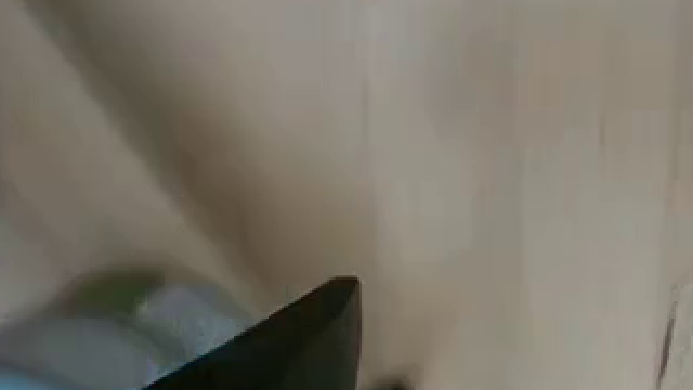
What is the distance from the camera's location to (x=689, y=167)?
0.20m

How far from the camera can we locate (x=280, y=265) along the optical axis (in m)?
0.25

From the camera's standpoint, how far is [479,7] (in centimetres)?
21.0

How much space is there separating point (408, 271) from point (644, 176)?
0.09m

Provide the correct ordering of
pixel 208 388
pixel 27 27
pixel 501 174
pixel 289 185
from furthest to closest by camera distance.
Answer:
1. pixel 289 185
2. pixel 501 174
3. pixel 27 27
4. pixel 208 388

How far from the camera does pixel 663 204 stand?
8.30 inches

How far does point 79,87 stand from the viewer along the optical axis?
0.666 ft

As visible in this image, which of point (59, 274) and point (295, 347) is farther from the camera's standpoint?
point (59, 274)

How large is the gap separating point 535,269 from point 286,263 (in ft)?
0.28

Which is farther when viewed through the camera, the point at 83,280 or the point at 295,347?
the point at 83,280

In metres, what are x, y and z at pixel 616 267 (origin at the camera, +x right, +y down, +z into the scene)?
(0.089, 0.024, 0.221)

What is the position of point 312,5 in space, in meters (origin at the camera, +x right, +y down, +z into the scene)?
(-0.010, -0.059, 0.223)

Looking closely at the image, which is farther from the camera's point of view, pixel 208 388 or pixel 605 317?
pixel 605 317

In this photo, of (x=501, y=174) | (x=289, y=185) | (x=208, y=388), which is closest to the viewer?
(x=208, y=388)

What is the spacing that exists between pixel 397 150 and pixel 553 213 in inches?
2.16

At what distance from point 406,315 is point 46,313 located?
0.369 ft

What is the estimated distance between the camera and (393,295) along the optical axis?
244mm

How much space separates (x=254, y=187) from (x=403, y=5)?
79 mm

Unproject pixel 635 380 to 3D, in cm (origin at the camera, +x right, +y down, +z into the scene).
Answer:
(10.0, 6.4, 23.0)

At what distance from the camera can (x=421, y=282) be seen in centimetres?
24.0

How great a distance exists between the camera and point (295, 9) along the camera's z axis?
8.86 inches

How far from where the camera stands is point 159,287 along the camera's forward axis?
0.653ft

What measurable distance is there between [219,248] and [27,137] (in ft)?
0.20
